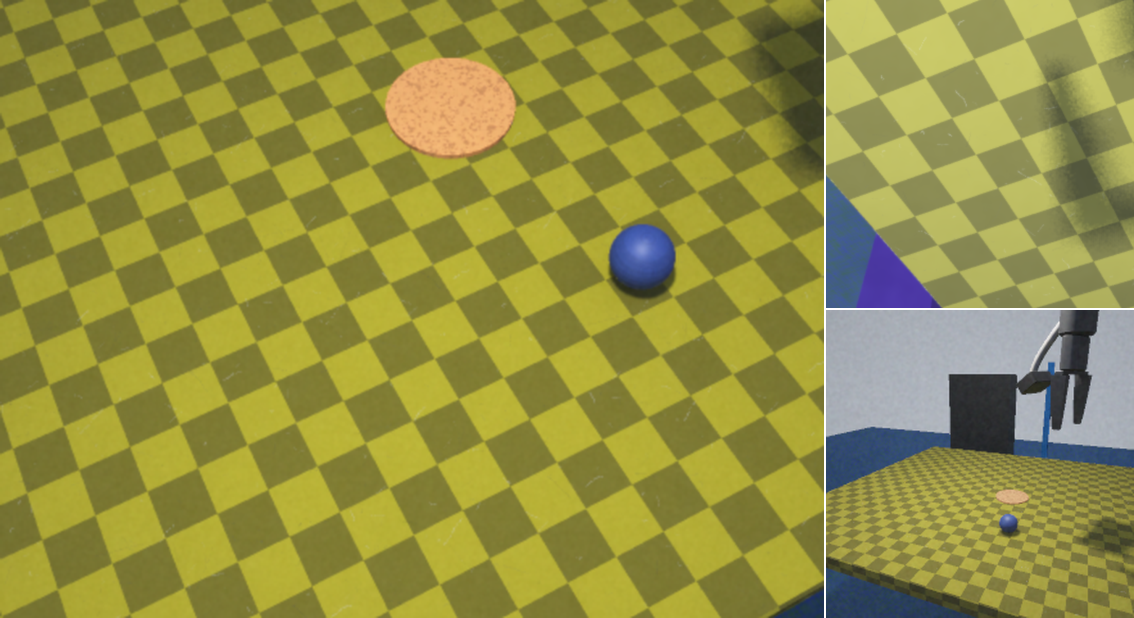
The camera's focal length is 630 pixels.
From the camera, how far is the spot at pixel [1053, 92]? 35.6 centimetres
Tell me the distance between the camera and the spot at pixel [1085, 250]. 43.8 centimetres
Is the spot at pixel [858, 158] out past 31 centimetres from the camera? yes
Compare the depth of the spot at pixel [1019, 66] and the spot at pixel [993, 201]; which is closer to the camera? the spot at pixel [1019, 66]
